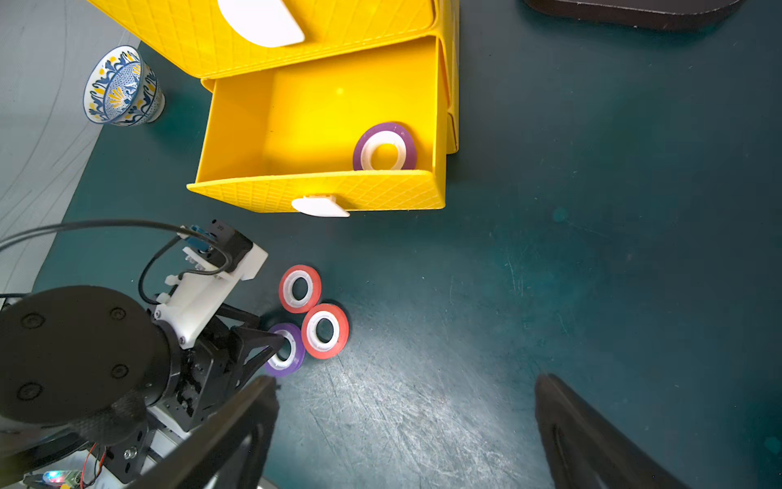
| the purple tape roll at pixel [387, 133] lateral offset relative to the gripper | 1.1 cm left |
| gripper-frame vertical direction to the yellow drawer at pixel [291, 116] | up |
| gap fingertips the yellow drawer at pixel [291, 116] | 26.0 cm |
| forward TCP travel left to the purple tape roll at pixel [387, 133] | 18.0 cm |
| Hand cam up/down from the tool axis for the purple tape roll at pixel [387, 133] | up |
